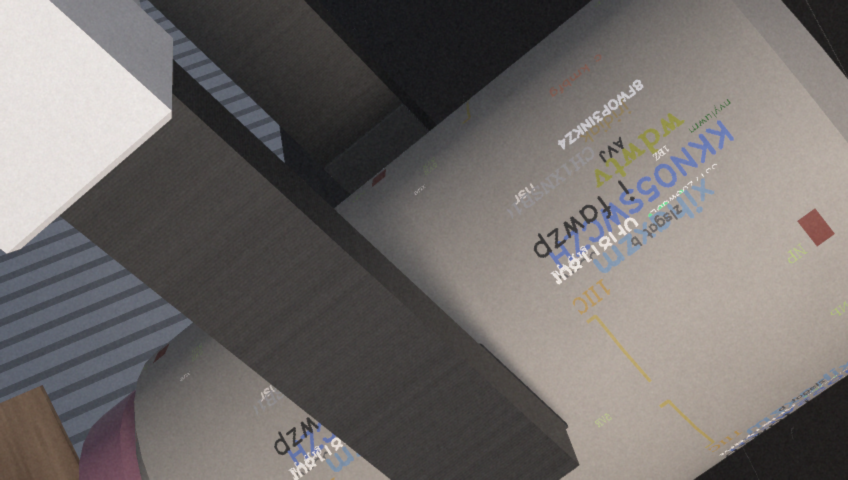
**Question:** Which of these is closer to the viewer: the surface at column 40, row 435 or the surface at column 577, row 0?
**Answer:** the surface at column 577, row 0

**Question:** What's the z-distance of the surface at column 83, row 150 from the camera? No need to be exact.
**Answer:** around 138 millimetres

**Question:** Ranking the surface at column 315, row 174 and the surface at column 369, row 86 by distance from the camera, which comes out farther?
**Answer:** the surface at column 315, row 174

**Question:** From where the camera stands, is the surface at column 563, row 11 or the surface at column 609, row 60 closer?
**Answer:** the surface at column 609, row 60

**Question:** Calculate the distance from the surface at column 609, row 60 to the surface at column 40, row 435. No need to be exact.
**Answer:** around 572 millimetres

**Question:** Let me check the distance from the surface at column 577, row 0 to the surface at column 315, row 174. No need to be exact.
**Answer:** around 325 millimetres

